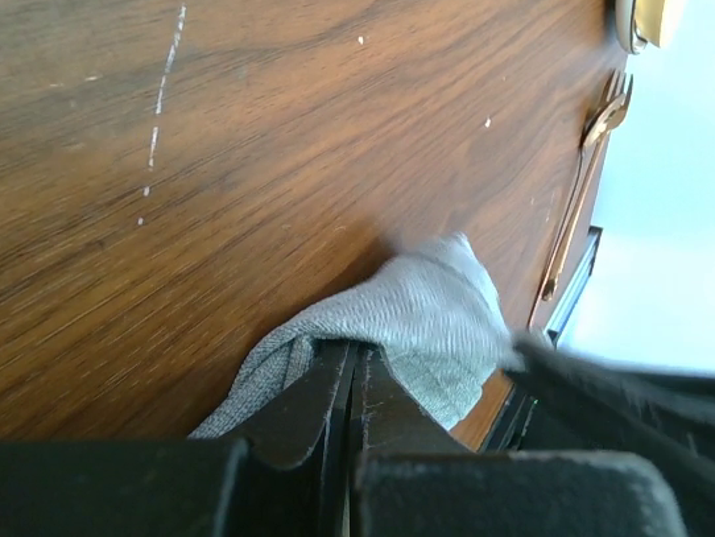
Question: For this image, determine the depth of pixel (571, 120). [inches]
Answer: about 14.0 inches

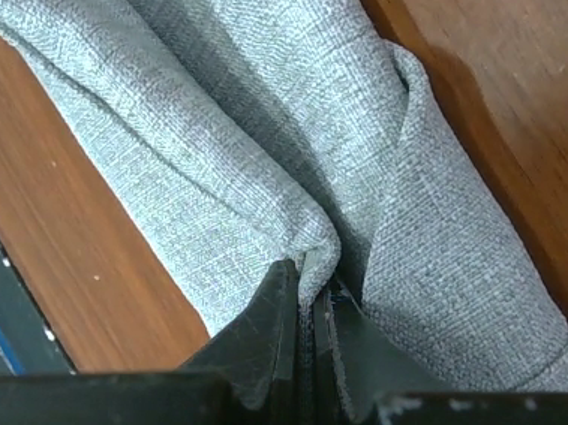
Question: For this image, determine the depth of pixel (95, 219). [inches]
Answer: about 9.0 inches

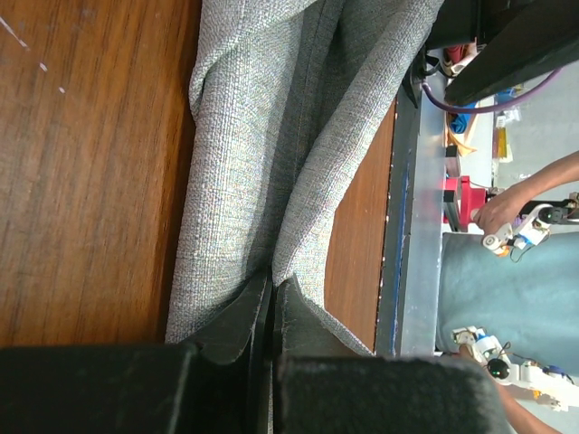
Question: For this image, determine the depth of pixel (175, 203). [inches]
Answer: about 4.3 inches

